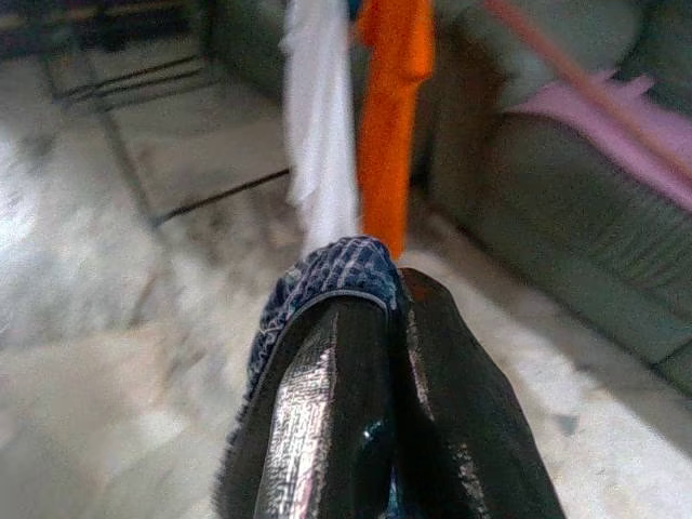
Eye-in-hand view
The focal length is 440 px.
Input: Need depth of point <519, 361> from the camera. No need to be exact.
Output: about 36 inches
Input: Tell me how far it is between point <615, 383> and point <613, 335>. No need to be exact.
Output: about 4 inches
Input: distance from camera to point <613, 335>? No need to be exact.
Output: about 37 inches
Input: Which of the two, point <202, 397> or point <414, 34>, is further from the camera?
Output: point <202, 397>
